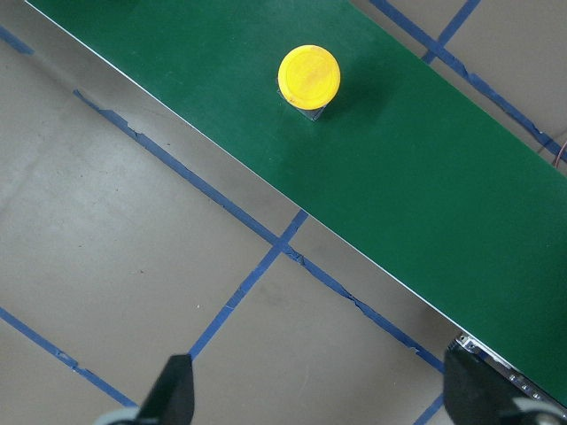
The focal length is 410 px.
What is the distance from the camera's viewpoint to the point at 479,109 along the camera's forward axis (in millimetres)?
324

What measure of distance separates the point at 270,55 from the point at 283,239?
178 millimetres

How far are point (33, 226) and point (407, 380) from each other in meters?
0.422

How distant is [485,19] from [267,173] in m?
0.253

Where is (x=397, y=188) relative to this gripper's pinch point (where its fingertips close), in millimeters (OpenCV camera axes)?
(79, -78, 176)

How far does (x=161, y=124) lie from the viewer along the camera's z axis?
404 millimetres

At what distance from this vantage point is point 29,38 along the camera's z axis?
394 millimetres

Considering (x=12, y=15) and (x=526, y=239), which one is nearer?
(x=526, y=239)

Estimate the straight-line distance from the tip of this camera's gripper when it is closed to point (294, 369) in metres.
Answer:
0.298

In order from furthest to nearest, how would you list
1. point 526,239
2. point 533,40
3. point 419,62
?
point 533,40
point 526,239
point 419,62

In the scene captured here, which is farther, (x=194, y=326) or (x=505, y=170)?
(x=194, y=326)

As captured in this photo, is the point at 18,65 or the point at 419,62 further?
the point at 18,65

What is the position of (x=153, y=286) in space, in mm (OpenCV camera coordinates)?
(-137, 77, 428)

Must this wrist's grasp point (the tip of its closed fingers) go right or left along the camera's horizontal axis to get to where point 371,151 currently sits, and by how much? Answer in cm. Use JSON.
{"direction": "right", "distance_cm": 5.8}

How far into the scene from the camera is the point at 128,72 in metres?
0.326

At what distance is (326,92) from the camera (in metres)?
0.260

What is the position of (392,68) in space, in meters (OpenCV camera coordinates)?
(0.084, -0.113, 0.322)

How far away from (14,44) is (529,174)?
48.1 centimetres

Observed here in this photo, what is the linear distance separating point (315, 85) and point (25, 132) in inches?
12.38

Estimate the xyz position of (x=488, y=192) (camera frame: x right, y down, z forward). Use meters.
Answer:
(0.165, -0.016, 0.335)

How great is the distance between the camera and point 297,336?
1.418 ft

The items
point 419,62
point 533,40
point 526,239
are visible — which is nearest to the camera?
point 419,62

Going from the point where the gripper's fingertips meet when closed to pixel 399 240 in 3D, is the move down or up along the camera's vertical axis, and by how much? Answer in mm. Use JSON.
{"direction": "up", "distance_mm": 35}

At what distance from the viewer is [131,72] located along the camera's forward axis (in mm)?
326

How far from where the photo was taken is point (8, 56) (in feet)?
1.302

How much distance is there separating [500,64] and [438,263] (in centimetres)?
20.3

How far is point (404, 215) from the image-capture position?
13.33 inches
